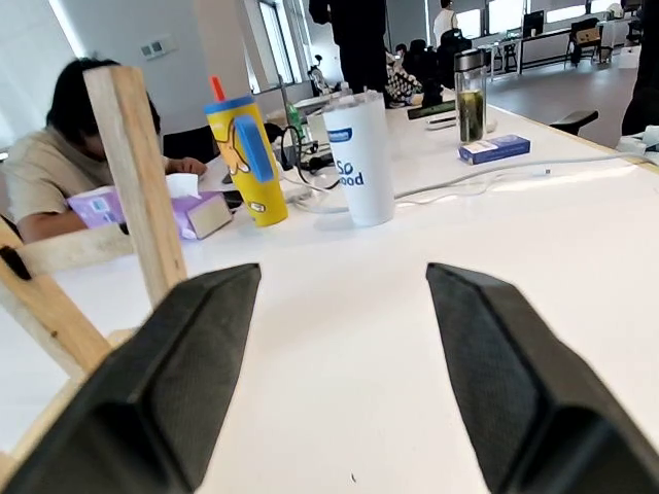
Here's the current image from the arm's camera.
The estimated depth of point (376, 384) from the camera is twenty-four centimetres.
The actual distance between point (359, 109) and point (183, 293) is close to thirty-nine centimetres.
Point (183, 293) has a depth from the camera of seven centimetres.
